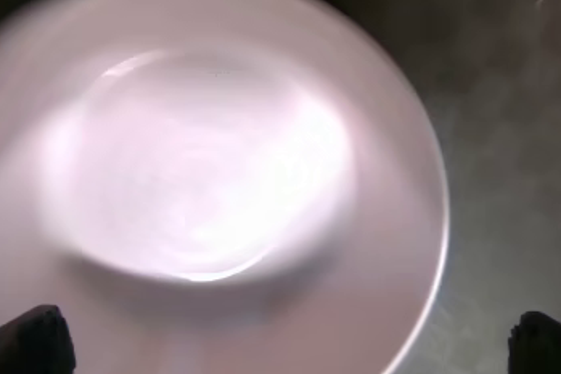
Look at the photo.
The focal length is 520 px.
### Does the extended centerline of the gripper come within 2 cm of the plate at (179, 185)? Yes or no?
no

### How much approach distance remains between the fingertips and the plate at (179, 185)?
About 6.5 cm along the axis.

